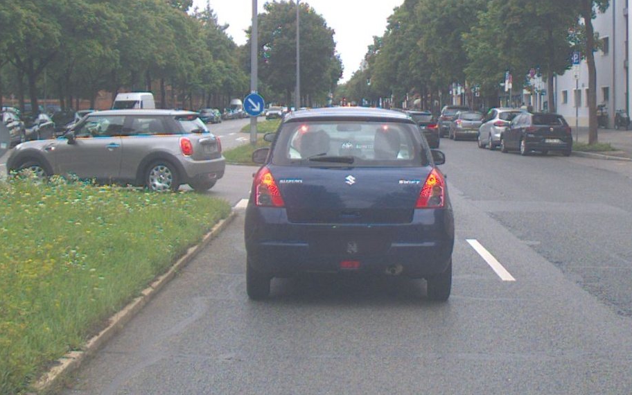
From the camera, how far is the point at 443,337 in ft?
25.0

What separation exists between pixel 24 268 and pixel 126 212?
4.55m

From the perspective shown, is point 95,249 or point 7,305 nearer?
point 7,305

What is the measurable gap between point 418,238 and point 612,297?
6.14 ft

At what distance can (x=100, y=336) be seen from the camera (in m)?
7.14

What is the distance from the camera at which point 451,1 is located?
206 feet

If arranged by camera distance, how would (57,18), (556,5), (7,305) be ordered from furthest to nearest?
1. (57,18)
2. (556,5)
3. (7,305)

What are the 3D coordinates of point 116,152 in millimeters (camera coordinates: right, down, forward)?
(-3352, -732, 19138)

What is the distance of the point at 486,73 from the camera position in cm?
5825

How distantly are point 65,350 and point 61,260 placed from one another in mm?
2357

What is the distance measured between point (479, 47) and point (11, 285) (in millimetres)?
50688

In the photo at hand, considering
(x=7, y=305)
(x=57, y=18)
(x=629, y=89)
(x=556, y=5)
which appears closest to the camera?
(x=7, y=305)

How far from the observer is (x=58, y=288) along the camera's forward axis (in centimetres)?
750

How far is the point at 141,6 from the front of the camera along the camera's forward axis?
245 ft

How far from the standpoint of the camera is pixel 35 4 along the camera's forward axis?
177 ft

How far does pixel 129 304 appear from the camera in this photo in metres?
8.26

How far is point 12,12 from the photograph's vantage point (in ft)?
153

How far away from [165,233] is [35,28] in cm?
4493

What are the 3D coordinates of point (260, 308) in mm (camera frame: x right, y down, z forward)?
(-423, 801, 8694)

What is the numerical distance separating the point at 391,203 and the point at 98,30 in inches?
2309

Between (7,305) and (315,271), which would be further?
(315,271)

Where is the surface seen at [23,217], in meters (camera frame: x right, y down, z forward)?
(-3.27, 0.20, 12.84)
